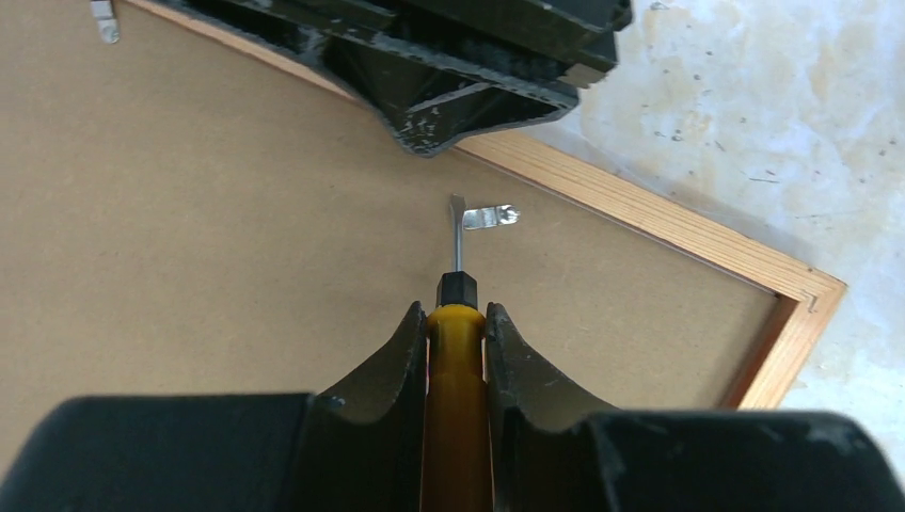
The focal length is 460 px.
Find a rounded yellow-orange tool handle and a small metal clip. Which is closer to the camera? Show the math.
Rounded yellow-orange tool handle: at (457, 484), depth ≈ 9.2 cm
Small metal clip: at (494, 216), depth ≈ 18.7 cm
Comparison: 9.2 < 18.7
Closer: rounded yellow-orange tool handle
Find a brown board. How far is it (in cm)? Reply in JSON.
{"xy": [227, 239], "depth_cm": 19.4}
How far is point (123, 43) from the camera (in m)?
0.19
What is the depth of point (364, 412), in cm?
6.7
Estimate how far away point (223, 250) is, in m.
0.20
